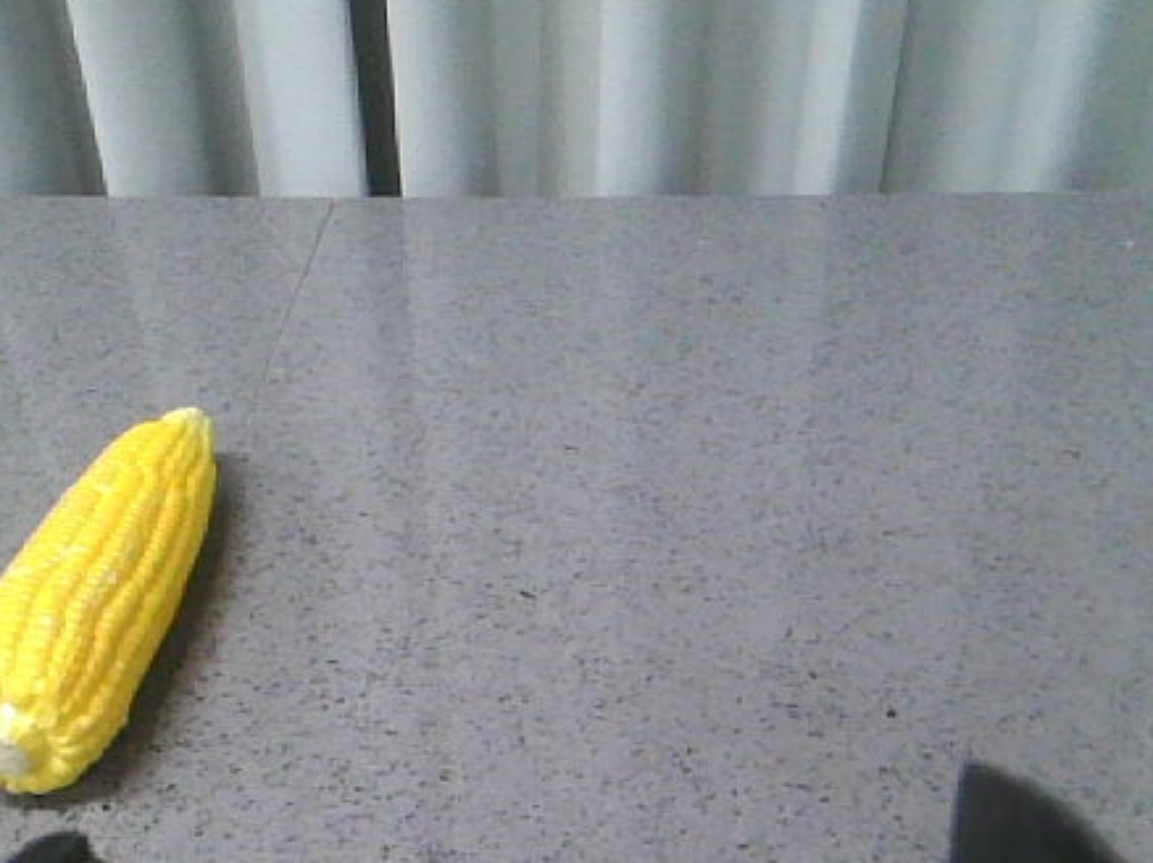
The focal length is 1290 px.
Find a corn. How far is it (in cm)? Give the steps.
Position in the image: (40, 672)
Opposite edges: (21, 549), (158, 643)
Apparent size = √((158 - 21)² + (643 - 549)²) = 166 px
True size ≈ 4.8 cm
Distance = focal length × true size / apparent size = 1290 × 4.8 / 166 = 37.3 cm
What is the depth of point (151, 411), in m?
0.550
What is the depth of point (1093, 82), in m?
0.702
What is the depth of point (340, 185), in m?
0.746
